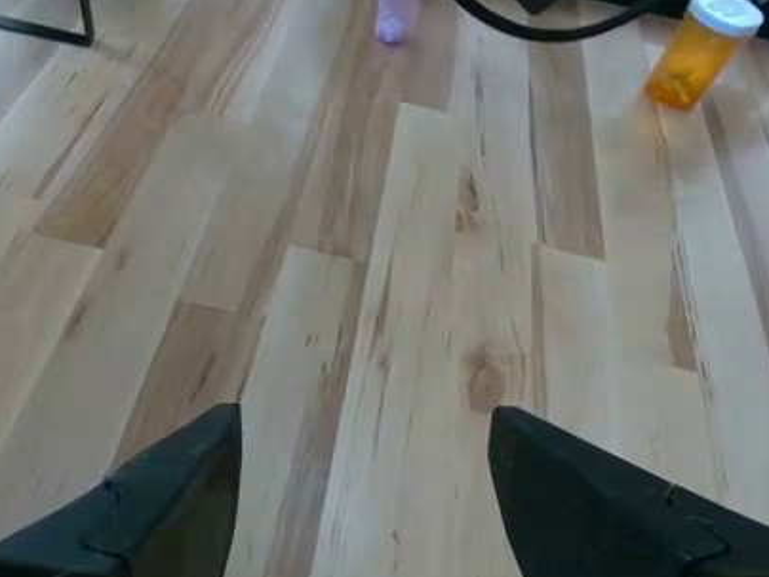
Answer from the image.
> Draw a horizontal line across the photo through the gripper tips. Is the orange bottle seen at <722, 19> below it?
no
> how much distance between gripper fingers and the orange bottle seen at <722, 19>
17.5 inches
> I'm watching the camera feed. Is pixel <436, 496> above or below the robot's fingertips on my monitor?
below
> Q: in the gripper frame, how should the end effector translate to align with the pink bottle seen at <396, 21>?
1.6 inches to the right / 4.4 inches up
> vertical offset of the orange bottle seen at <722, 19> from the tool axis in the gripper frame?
4.3 inches up
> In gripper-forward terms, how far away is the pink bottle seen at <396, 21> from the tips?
15.3 inches
